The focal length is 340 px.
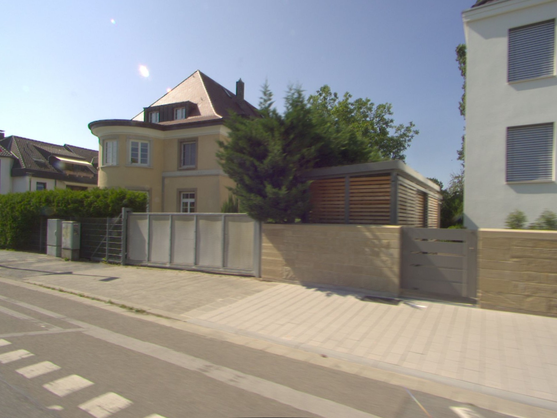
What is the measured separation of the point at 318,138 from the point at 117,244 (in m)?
8.28

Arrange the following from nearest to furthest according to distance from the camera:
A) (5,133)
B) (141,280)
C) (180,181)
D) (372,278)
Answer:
(372,278) → (141,280) → (180,181) → (5,133)

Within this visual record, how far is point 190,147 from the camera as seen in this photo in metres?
22.1

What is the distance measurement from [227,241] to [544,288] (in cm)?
676

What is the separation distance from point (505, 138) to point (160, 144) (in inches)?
744

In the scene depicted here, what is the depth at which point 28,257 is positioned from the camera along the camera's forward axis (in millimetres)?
12110

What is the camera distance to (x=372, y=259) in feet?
22.6

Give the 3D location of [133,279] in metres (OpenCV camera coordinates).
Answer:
(-3.60, 1.70, 8.39)

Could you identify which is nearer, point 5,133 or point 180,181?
point 180,181

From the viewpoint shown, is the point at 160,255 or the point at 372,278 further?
the point at 160,255

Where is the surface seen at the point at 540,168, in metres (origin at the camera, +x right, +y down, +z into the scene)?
(7.83, -1.15, 10.41)

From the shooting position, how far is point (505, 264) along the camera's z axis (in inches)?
226

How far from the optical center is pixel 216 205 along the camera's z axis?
68.7ft

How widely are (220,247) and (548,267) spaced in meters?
7.03

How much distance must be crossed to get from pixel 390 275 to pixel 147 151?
24617mm

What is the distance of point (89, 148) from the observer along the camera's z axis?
48877 millimetres

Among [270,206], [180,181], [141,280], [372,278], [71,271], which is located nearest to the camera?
[372,278]

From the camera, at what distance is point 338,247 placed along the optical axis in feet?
23.9

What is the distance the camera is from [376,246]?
6.85 metres

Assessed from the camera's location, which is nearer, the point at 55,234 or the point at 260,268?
the point at 260,268

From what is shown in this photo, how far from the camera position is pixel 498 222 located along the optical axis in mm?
10818

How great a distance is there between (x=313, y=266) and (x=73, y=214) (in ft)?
34.5

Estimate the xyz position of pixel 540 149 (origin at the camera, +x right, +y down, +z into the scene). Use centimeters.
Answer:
(784, -172, 1045)
